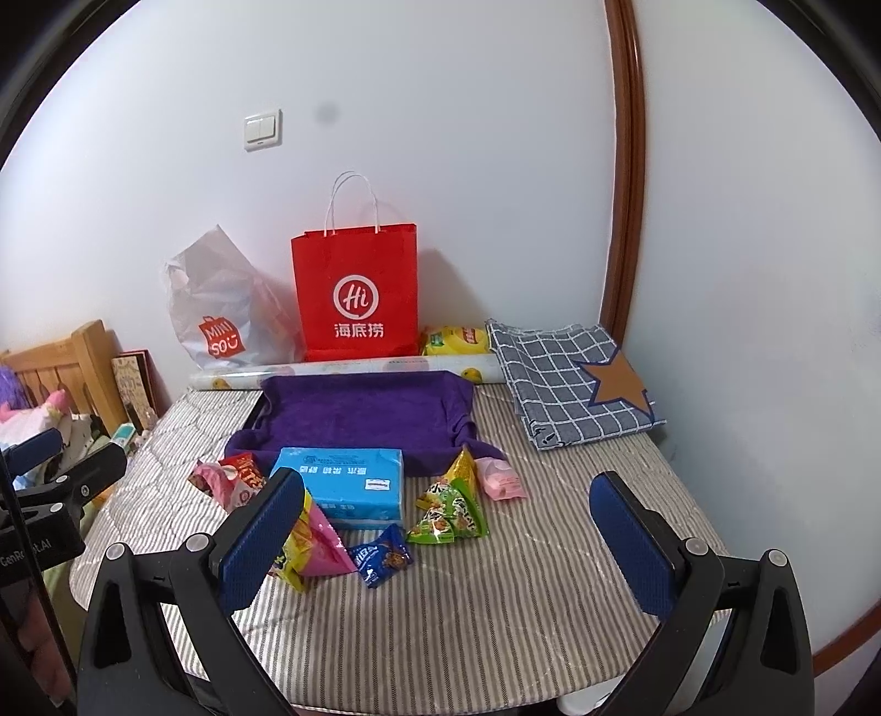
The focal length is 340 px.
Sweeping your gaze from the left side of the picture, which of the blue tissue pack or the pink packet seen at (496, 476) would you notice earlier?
the blue tissue pack

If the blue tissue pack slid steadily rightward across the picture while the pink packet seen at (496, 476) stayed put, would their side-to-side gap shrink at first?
yes

